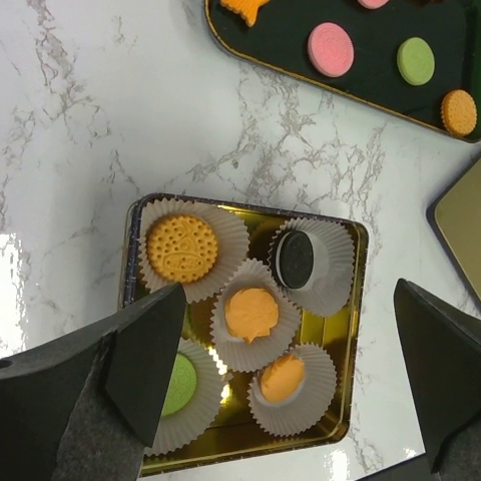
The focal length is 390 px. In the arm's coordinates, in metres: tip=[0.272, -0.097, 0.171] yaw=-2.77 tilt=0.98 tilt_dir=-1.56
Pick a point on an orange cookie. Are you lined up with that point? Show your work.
Orange cookie: pixel (181, 243)
Spot straight below the gripper: (193, 271)
Gap right in the image ~ -0.008 m
Gap up in the image ~ 0.020 m
Image right, in the arm's axes = (cos(yaw), sin(yaw)) = (cos(-2.77), sin(-2.77)) = (-0.932, -0.363)
Image up, in the arm's axes = (-sin(yaw), cos(yaw)) = (0.363, -0.932)
Move = gap right * image right + gap up * image up = -0.008 * (-0.932, -0.363) + 0.020 * (0.363, -0.932) = (0.015, -0.016) m
Goal = tip + move = (0.272, -0.097) + (0.015, -0.016) = (0.287, -0.113) m
Distance to move = sqrt(0.015**2 + (-0.016)**2) = 0.022 m
Lined up (within 0.02 m)? 0.022 >= 0.02, so no
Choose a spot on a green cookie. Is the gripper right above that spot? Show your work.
Green cookie: pixel (181, 388)
Spot straight below the gripper: (193, 271)
Gap right in the image ~ -0.008 m
Gap up in the image ~ -0.083 m
Image right, in the arm's axes = (cos(yaw), sin(yaw)) = (cos(-2.77), sin(-2.77)) = (-0.932, -0.363)
Image up, in the arm's axes = (-sin(yaw), cos(yaw)) = (0.363, -0.932)
Move = gap right * image right + gap up * image up = -0.008 * (-0.932, -0.363) + (-0.083) * (0.363, -0.932) = (-0.023, 0.080) m
Goal = tip + move = (0.272, -0.097) + (-0.023, 0.080) = (0.249, -0.017) m
Distance to move = sqrt((-0.023)**2 + 0.080**2) = 0.083 m
Lined up (within 0.02 m)? 0.083 >= 0.02, so no
